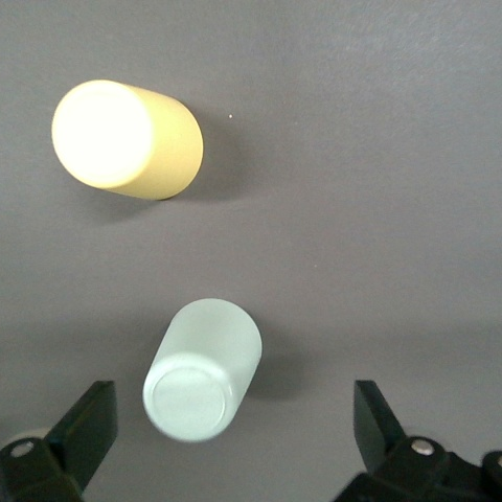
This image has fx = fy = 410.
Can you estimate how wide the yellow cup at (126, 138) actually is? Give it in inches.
2.3 in
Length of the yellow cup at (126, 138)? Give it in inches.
4.0 in
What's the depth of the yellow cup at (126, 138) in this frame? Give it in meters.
0.212 m
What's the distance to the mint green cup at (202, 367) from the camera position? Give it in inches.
8.6 in
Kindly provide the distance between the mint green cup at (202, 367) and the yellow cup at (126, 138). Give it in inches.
5.0 in
